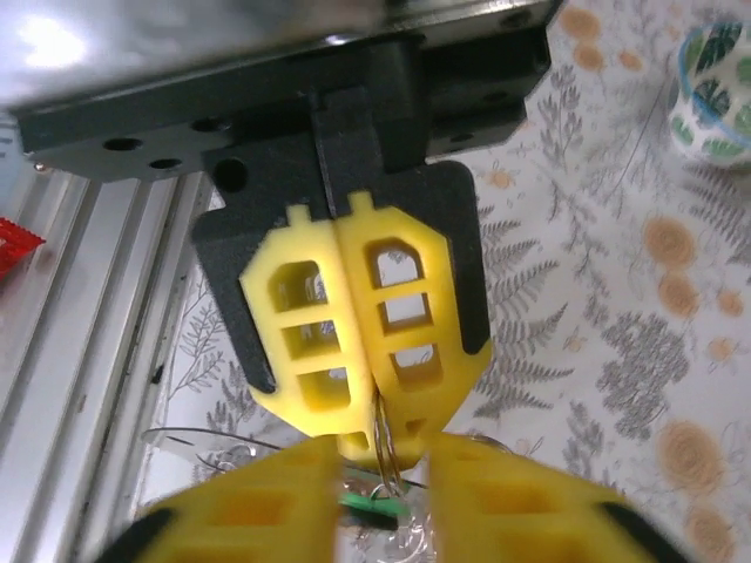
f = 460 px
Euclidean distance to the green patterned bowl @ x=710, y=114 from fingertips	34.0 cm
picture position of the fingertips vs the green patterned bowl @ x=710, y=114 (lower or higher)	lower
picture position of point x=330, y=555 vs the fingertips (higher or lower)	lower
